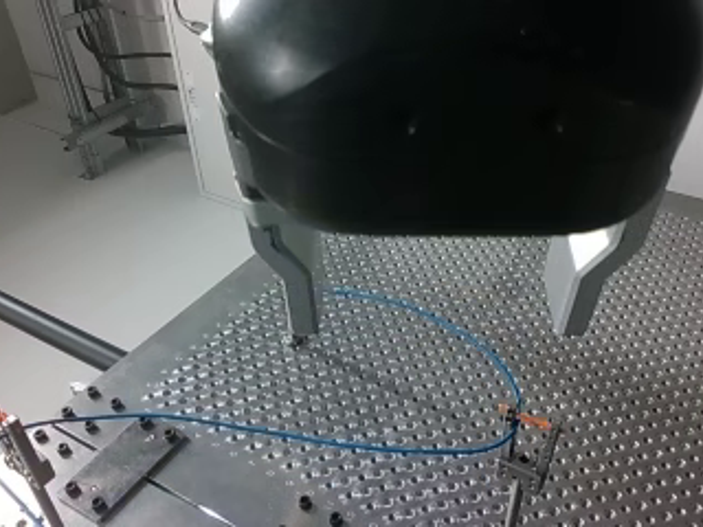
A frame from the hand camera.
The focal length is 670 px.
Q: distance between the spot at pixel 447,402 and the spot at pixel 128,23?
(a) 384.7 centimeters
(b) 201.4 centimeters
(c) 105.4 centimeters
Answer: b
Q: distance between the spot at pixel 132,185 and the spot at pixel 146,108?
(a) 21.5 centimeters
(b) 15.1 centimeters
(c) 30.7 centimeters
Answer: c
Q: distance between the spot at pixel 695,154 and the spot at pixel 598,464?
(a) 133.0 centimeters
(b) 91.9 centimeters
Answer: b
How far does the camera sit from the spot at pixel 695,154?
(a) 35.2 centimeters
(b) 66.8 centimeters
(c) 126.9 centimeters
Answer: c
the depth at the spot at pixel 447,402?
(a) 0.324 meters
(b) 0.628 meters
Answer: b
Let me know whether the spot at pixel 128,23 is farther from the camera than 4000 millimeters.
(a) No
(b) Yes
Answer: a
